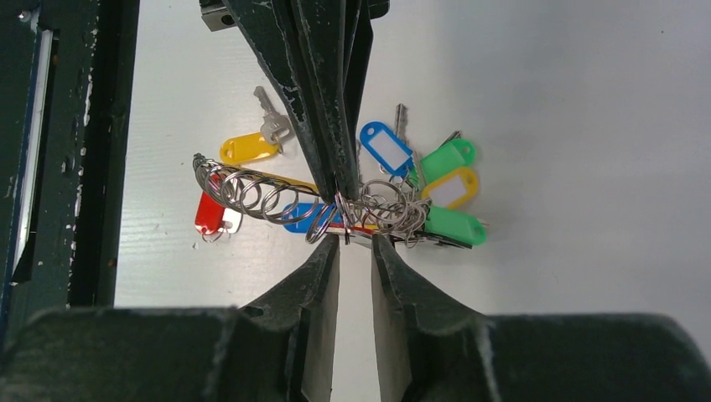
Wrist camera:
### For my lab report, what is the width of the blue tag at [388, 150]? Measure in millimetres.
~21 mm

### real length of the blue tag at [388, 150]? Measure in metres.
~0.047 m

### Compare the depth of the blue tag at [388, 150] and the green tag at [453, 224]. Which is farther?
the blue tag

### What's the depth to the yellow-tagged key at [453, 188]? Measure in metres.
~0.244 m

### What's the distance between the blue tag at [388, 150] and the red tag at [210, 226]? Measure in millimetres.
~147 mm

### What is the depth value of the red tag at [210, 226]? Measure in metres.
~0.276 m

